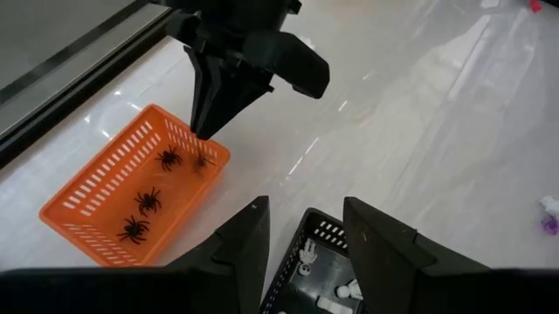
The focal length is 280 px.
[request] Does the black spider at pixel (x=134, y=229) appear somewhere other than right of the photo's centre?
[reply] yes
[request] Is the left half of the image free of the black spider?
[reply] no
